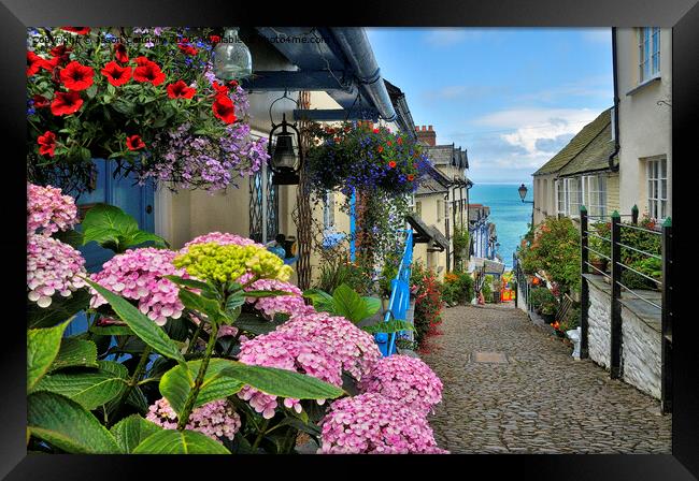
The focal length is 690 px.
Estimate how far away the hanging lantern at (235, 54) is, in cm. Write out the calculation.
Endpoints: (232, 27), (232, 80)
Physical span ≈ 20.6 cm
Span in the image = 80 - 27 = 53 px
Depth = focal length × physical span / span in the image = 690 × 20.6 / 53 = 268.2 cm
